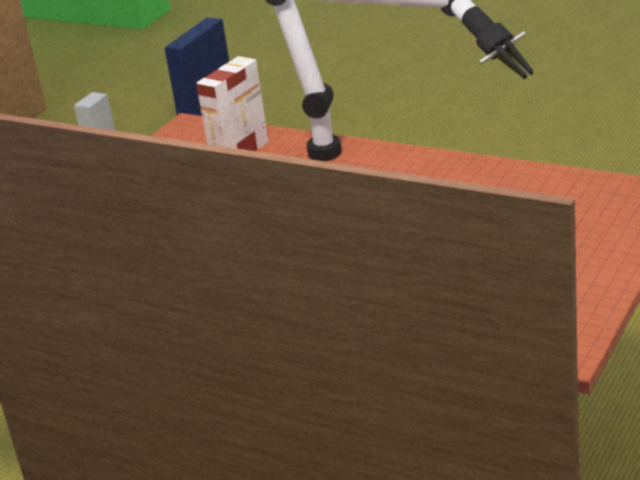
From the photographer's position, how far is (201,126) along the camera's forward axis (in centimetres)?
332.5

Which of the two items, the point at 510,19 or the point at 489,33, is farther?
the point at 510,19

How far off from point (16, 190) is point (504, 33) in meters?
1.142

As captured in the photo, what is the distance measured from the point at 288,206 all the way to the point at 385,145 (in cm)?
90.8

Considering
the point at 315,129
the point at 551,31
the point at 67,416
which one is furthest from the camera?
the point at 551,31

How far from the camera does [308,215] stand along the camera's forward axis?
7.352 ft

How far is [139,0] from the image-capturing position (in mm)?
5652

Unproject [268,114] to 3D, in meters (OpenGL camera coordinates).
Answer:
(-0.189, 0.462, -4.832)

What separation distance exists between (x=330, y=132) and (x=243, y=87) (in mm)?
229

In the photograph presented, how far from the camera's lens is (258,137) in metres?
3.167

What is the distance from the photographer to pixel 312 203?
2223 mm

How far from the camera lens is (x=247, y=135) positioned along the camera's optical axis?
3129mm

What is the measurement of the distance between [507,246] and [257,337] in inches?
23.21

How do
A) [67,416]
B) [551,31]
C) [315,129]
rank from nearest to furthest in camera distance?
[67,416] < [315,129] < [551,31]

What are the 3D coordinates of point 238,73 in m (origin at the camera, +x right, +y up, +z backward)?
(-0.189, 0.386, -3.049)

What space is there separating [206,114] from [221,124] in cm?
4.4

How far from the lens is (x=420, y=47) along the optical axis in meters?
5.198

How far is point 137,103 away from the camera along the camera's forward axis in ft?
16.568

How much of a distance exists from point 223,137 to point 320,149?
0.747ft

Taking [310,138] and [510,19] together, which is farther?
[510,19]

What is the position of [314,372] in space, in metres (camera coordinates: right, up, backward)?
(-0.010, -0.245, -2.433)

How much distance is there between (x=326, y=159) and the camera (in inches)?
121.27

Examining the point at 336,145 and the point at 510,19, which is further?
the point at 510,19
